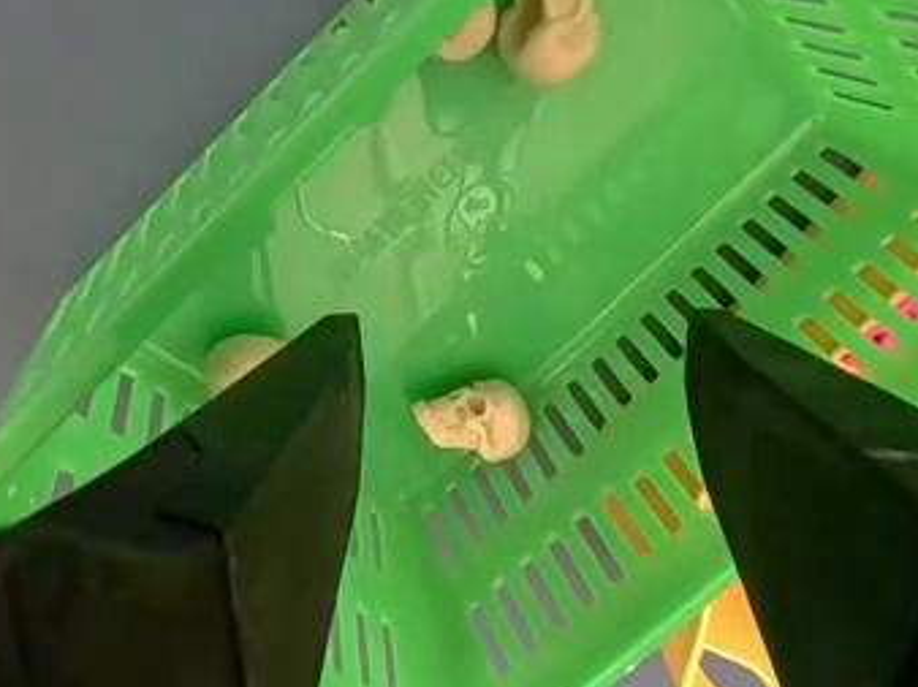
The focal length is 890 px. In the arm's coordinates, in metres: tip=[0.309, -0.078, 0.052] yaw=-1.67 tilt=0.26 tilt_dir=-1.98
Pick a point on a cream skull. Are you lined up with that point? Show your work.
Cream skull: pixel (476, 419)
Where the gripper would land: (416, 190)
Offset right in the picture ≈ 0.010 m
Offset up in the picture ≈ -0.046 m
Picture right, in the arm's axes = (cos(yaw), sin(yaw)) = (cos(-1.67), sin(-1.67)) = (-0.099, -0.995)
Picture up, in the arm's axes = (-sin(yaw), cos(yaw)) = (0.995, -0.099)
Move = offset right * picture right + offset up * picture up = 0.010 * (-0.099, -0.995) + (-0.046) * (0.995, -0.099) = (-0.047, -0.005) m
New position = tip + move = (0.309, -0.078) + (-0.047, -0.005) = (0.262, -0.083) m
Distance to move = sqrt((-0.047)^2 + (-0.005)^2) = 0.047 m
Lined up (within 0.02 m)? 0.047 >= 0.02, so no
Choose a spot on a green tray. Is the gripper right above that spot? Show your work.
Green tray: pixel (827, 161)
Where the gripper would land: (416, 190)
Offset right in the picture ≈ 0.084 m
Offset up in the picture ≈ -0.002 m
Picture right, in the arm's axes = (cos(yaw), sin(yaw)) = (cos(-1.67), sin(-1.67)) = (-0.099, -0.995)
Picture up, in the arm's axes = (-sin(yaw), cos(yaw)) = (0.995, -0.099)
Move = offset right * picture right + offset up * picture up = 0.084 * (-0.099, -0.995) + (-0.002) * (0.995, -0.099) = (-0.010, -0.083) m
New position = tip + move = (0.309, -0.078) + (-0.010, -0.083) = (0.299, -0.161) m
Distance to move = sqrt((-0.010)^2 + (-0.083)^2) = 0.084 m
Lined up (within 0.02 m)? 0.084 >= 0.02, so no
